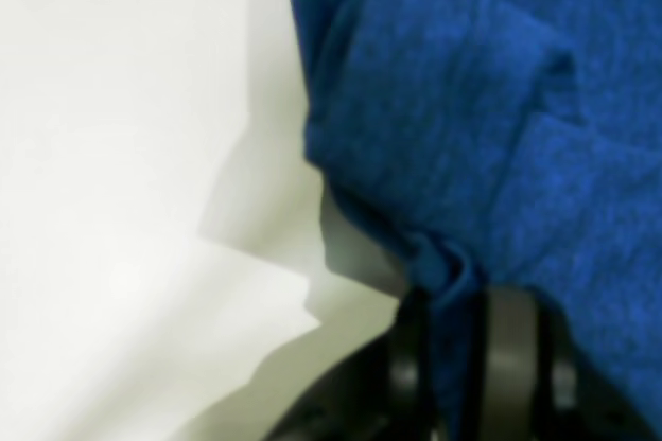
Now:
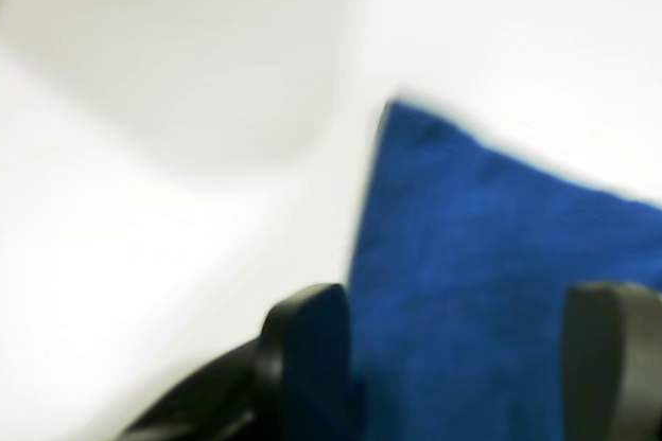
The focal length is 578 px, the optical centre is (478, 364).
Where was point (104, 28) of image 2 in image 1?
out of view
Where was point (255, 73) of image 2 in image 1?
out of view
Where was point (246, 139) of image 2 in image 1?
out of view
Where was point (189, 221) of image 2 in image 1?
out of view
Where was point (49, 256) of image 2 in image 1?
out of view
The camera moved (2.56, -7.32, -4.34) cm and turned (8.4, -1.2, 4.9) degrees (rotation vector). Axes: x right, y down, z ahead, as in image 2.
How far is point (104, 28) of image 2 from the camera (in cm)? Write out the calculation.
Same point in image 1: out of view, so can't triangulate
Depth by eye ≈ 16.5 cm
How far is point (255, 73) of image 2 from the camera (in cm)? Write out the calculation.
Same point in image 1: out of view, so can't triangulate
Depth by eye ≈ 17.9 cm
